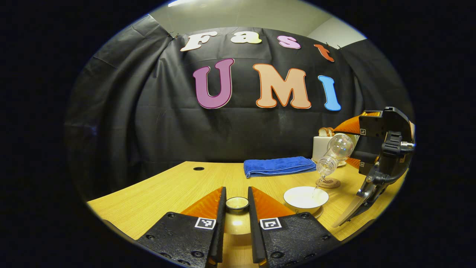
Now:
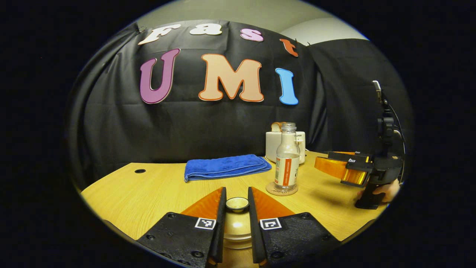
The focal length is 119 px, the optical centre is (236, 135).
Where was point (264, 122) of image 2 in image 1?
[312, 127]
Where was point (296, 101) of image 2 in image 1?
[339, 107]
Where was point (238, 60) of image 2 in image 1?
[285, 69]
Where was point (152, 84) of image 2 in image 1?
[210, 91]
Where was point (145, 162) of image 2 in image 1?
[201, 161]
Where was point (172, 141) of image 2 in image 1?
[231, 143]
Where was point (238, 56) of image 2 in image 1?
[283, 65]
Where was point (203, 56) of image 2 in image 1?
[254, 66]
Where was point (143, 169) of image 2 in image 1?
[201, 167]
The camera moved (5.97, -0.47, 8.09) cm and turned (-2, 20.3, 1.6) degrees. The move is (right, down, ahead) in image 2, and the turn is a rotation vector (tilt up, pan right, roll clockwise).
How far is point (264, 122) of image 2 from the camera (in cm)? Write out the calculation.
Match in image 1: (312, 127)
Lens distortion: too large to triangulate
Depth ≈ 63.6 cm
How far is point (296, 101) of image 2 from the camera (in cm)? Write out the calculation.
Match in image 1: (339, 107)
Lens distortion: too large to triangulate
Depth ≈ 67.1 cm
